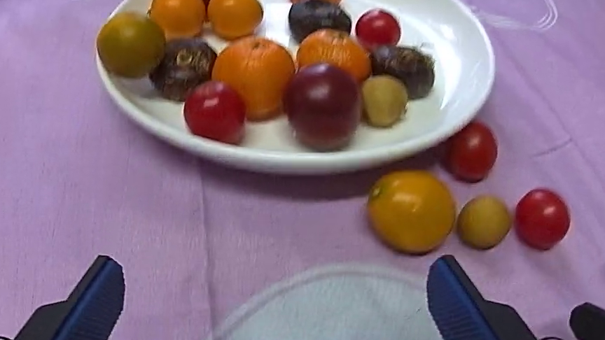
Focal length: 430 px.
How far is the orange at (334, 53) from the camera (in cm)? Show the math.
True size: about 4.1 cm
Opposite edges: (300, 44), (369, 62)
Size in the image = sqrt((369 - 300)^2 + (62 - 44)^2) = 71 px
Distance = focal length * true size / size in the image = 430 * 4.1 / 71 = 24.8 cm
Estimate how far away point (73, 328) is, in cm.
8.3
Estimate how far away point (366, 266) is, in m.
0.187
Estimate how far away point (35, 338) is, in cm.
7.6
